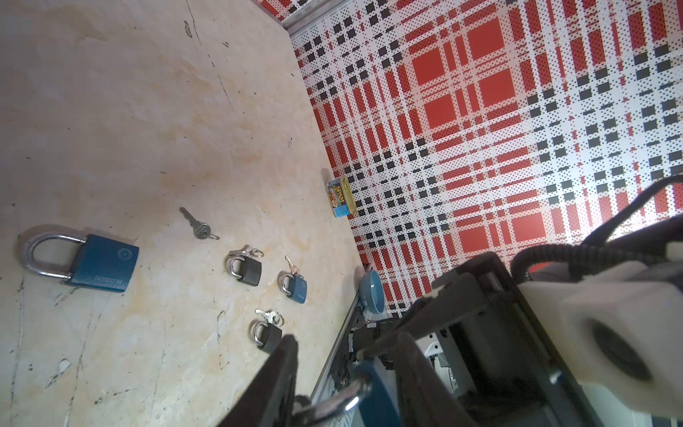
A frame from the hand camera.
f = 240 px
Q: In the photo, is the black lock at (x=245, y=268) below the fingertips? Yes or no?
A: No.
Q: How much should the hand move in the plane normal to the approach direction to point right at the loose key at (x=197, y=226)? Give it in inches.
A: To center the loose key at (x=197, y=226) on the tool axis, the gripper moves 6.8 in to the left and 2.1 in down.
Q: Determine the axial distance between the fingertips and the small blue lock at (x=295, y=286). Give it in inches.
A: 9.7 in in the pointing direction.
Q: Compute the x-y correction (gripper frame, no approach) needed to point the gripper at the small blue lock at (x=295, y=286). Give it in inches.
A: Move the gripper 3.2 in to the left and 7.8 in down.
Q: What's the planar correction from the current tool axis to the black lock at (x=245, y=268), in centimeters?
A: Aligning the claw with the black lock at (x=245, y=268) in the gripper's own frame takes 13.2 cm to the left and 12.1 cm down.
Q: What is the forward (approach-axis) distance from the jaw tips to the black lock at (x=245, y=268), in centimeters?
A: About 19.7 cm along the axis.
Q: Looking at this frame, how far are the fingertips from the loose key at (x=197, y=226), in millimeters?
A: Distance is 259 mm.
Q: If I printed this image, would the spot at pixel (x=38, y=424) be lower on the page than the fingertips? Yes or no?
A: Yes.
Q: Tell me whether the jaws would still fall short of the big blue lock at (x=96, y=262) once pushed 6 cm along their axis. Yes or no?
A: Yes.
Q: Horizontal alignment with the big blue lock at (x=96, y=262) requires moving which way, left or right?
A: Left, as far as I can tell.
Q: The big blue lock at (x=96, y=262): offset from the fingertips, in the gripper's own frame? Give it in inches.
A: The TCP reaches the big blue lock at (x=96, y=262) after a tool-frame translation of 7.6 in to the left, 1.2 in down and 3.6 in forward.
